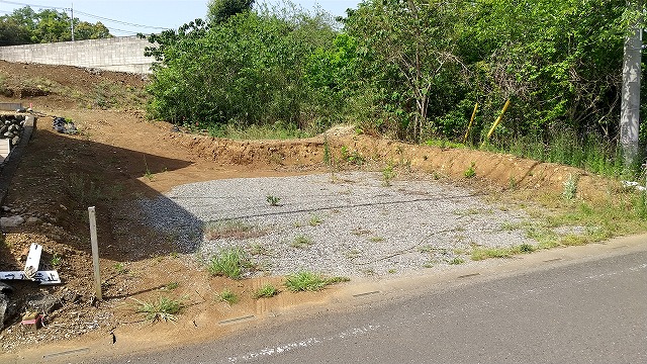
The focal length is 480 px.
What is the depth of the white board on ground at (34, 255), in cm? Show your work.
Edges: (34, 242), (28, 269)
Actual size ≈ 26.7 cm
Size in pixels = √((34 - 28)² + (269 - 242)²) = 28 px
Depth = focal length · actual size / size in pixels = 480 · 26.7 / 28 = 457.7 cm
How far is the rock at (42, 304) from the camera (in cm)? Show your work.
Edges: (26, 300), (62, 304)
Actual size ≈ 30.7 cm
Size in pixels = √((62 - 26)² + (304 - 300)²) = 36 px
Depth = focal length · actual size / size in pixels = 480 · 30.7 / 36 = 409.3 cm
